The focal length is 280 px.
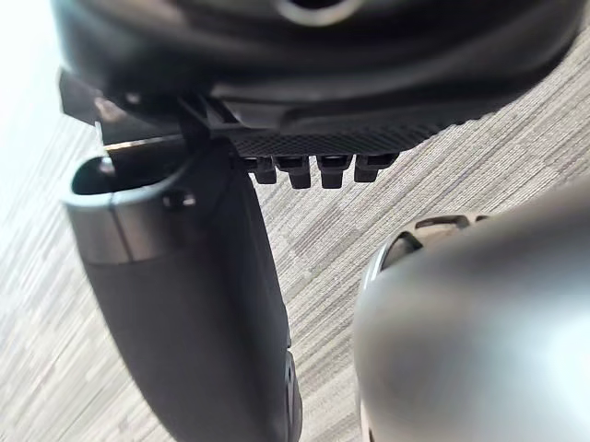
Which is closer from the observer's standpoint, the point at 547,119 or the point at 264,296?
the point at 264,296

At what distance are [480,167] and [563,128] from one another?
0.468 feet

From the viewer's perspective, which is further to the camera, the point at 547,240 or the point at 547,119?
the point at 547,119

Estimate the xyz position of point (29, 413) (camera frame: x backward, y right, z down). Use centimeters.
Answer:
(-126.7, -128.1, 89.1)

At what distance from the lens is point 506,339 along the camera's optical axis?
0.082 metres

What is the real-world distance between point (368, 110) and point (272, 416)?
0.226 feet

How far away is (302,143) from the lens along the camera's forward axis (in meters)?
0.060

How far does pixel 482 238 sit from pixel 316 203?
0.595 m

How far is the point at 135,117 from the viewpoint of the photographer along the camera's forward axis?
0.041 metres

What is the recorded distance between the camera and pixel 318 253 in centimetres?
68.6

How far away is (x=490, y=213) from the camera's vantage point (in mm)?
532

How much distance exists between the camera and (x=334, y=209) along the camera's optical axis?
68.1 cm

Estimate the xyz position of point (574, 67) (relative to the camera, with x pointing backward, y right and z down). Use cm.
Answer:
(-49.5, 49.7, -28.7)

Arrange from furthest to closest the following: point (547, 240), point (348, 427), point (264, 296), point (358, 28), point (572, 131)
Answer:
point (348, 427) → point (572, 131) → point (547, 240) → point (264, 296) → point (358, 28)

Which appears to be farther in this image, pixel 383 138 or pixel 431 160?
pixel 431 160

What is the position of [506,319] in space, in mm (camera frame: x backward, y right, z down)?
(-85, 63, 29)

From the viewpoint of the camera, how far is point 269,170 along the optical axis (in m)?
0.099

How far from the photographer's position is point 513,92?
0.212ft

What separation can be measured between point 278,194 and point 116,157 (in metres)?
0.721

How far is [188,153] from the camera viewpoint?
0.044 metres

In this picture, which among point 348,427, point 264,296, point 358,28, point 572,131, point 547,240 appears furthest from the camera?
point 348,427

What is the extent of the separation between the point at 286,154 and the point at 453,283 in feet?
0.271

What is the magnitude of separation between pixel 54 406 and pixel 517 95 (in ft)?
5.740
